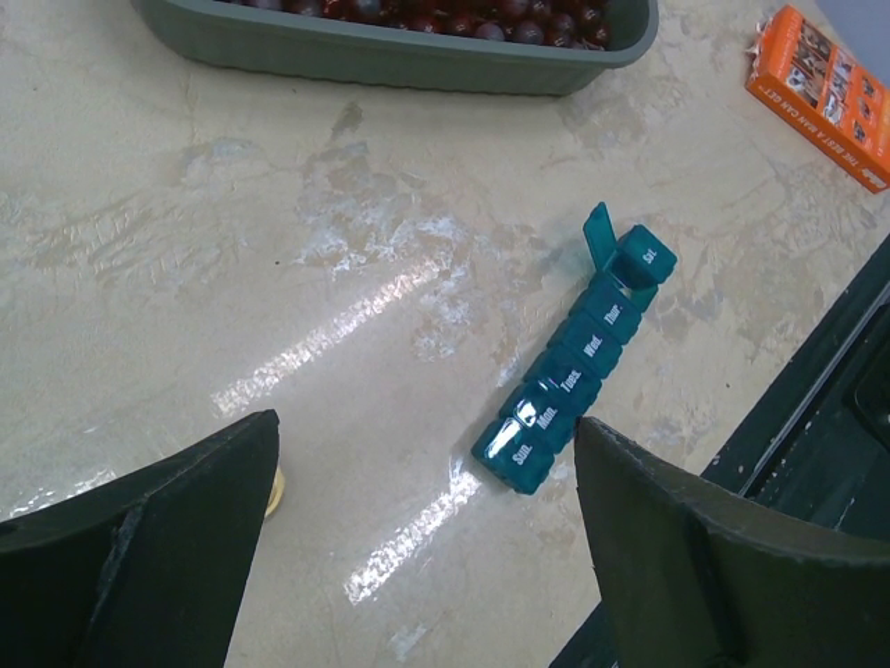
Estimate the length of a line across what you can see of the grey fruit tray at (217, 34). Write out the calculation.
Physical size ≈ 29.7 cm
Edge pixels: (171, 47), (648, 47)
Size in the image = 648 - 171 = 477 px
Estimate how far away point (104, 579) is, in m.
0.07
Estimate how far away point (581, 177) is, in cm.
39.7
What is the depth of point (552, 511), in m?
0.33
